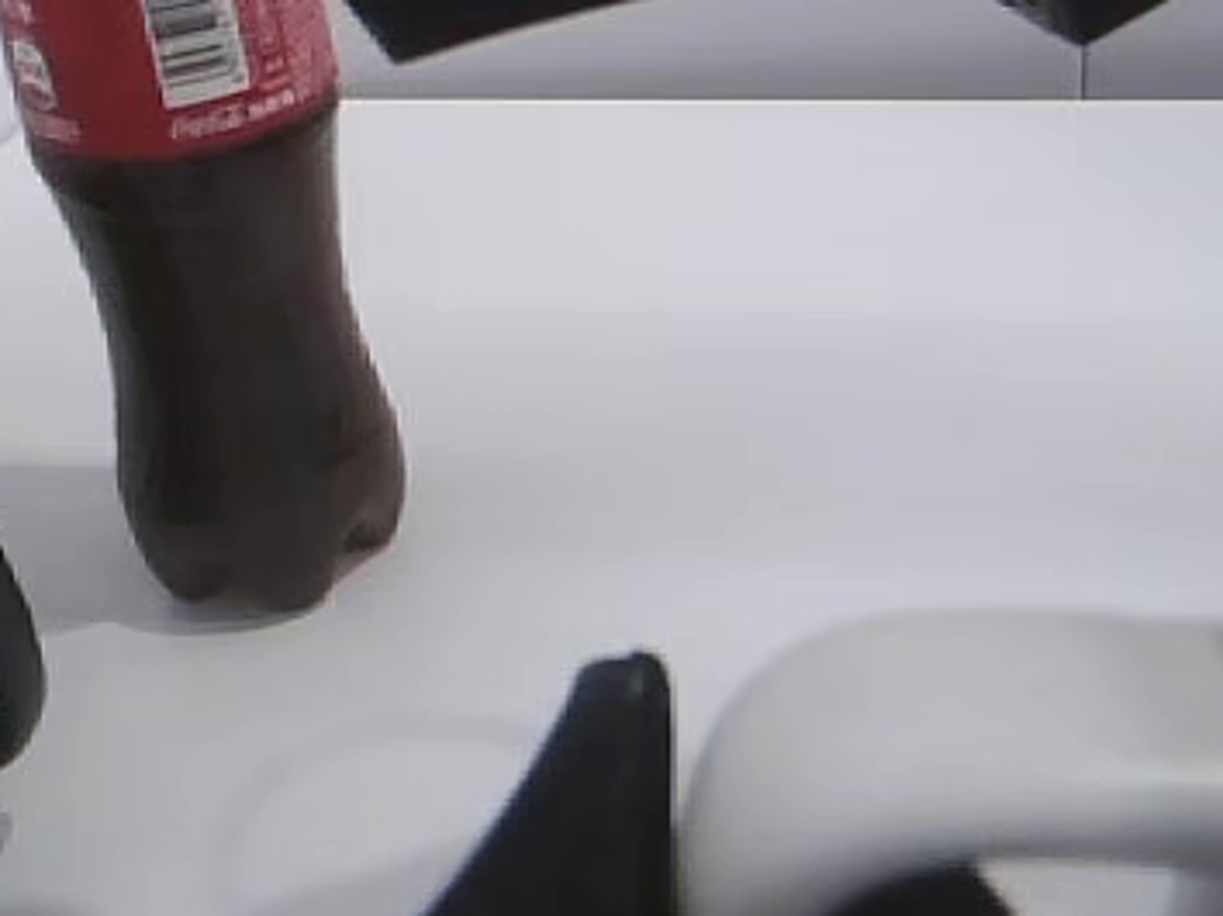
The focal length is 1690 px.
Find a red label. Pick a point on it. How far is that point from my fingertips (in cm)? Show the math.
Where the fingertips would meet: pixel (710, 830), depth ≈ 12.0 cm
Red label: pixel (160, 39), depth ≈ 30.6 cm
Ahead = object depth - fingertip depth = 30.6 - 12.0 = 18.6 cm
Right of the fingertips ≈ -9.4 cm
Down from the fingertips ≈ -8.7 cm
Distance = √(ahead² + right² + down²) = √(18.6² + (-9.4)² + (-8.7)²) = 22.6 cm
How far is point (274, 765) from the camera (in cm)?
33.2
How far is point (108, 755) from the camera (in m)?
0.338
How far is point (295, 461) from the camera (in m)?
0.360
